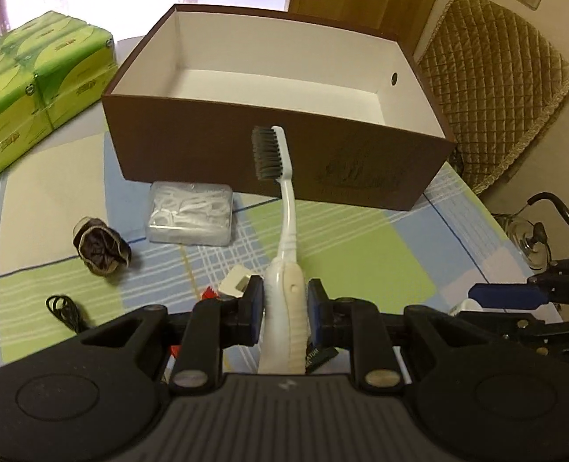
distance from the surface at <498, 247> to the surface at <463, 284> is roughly 9.5cm
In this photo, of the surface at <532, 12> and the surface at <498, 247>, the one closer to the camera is the surface at <498, 247>.
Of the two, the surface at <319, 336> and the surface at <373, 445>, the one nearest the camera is the surface at <373, 445>.
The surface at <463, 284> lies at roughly 32.9cm from the camera.
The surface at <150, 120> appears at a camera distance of 26.4cm.
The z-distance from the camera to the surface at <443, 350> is 6.8cm.
